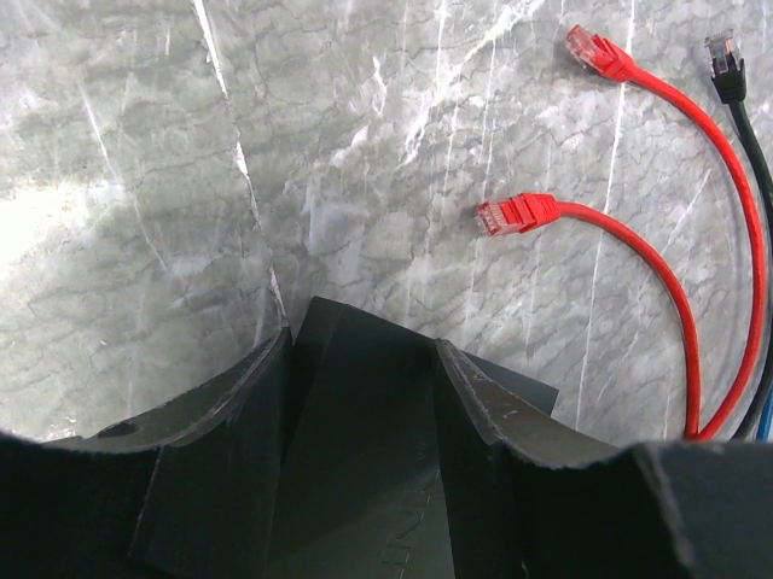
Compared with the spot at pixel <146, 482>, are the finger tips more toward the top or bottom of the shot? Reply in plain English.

The finger tips are closer to the top edge than the spot at pixel <146, 482>.

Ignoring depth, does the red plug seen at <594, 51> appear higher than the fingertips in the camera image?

Yes.

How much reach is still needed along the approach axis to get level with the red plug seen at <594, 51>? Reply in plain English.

It's 12.8 centimetres.

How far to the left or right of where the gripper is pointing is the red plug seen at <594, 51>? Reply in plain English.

9.5 centimetres right or so.

